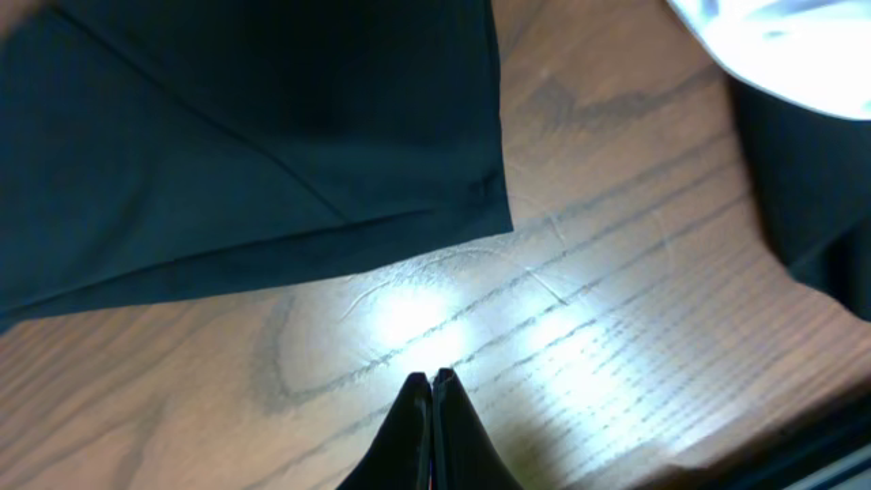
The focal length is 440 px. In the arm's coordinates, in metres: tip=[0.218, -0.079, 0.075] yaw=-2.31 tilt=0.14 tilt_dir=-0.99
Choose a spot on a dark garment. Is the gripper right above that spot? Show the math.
Dark garment: at (806, 147)
Where the gripper would land: (424, 266)
Error right in the image: about 0.127 m
Error up in the image: about 0.049 m
Image right, in the arm's axes = (cos(yaw), sin(yaw)) = (cos(-2.31), sin(-2.31)) = (-0.674, -0.739)
Image up, in the arm's axes = (-sin(yaw), cos(yaw)) = (0.739, -0.674)
Move = error right * image right + error up * image up = 0.127 * (-0.674, -0.739) + 0.049 * (0.739, -0.674) = (-0.049, -0.127) m
Target = tip + move = (0.218, -0.079) + (-0.049, -0.127) = (0.169, -0.206) m
Distance to move = sqrt((-0.049)^2 + (-0.127)^2) = 0.136 m
Lined up (within 0.02 m)? 0.136 >= 0.02, so no
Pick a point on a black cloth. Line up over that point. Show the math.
Black cloth: at (252, 140)
Where the gripper would land: (424, 266)
Error right in the image: about -0.064 m
Error up in the image: about 0.050 m
Image right, in the arm's axes = (cos(yaw), sin(yaw)) = (cos(-2.31), sin(-2.31)) = (-0.674, -0.739)
Image up, in the arm's axes = (-sin(yaw), cos(yaw)) = (0.739, -0.674)
Move = error right * image right + error up * image up = -0.064 * (-0.674, -0.739) + 0.050 * (0.739, -0.674) = (0.080, 0.014) m
Target = tip + move = (0.218, -0.079) + (0.080, 0.014) = (0.298, -0.065) m
Distance to move = sqrt(0.080^2 + 0.014^2) = 0.081 m
Lined up before the move (within 0.02 m)? 0.081 >= 0.02, so no
